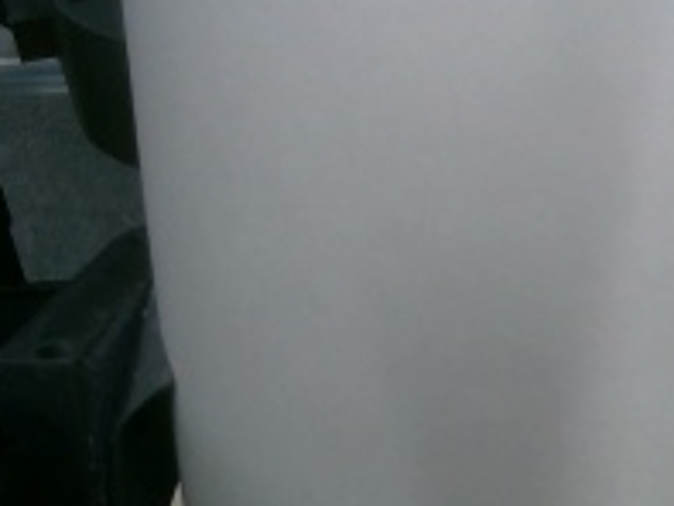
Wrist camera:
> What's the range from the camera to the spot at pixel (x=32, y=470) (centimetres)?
7.0
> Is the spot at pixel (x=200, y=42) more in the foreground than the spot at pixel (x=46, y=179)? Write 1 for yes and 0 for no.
1
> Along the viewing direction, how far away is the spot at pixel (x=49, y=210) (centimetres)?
111.4
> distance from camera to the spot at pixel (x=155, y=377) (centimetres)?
7.3
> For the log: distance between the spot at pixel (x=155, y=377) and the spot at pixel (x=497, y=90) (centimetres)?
4.3
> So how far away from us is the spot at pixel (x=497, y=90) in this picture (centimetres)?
5.0
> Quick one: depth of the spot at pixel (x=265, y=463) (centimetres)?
6.4
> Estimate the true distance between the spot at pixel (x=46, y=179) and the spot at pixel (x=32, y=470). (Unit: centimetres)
116.0
